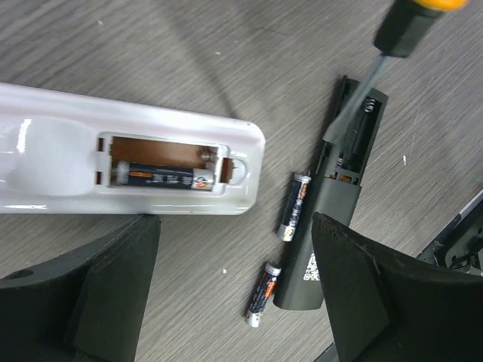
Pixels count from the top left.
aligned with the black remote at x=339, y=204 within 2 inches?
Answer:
no
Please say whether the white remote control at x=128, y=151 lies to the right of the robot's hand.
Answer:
no
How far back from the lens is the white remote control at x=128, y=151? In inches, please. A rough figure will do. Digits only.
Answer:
5
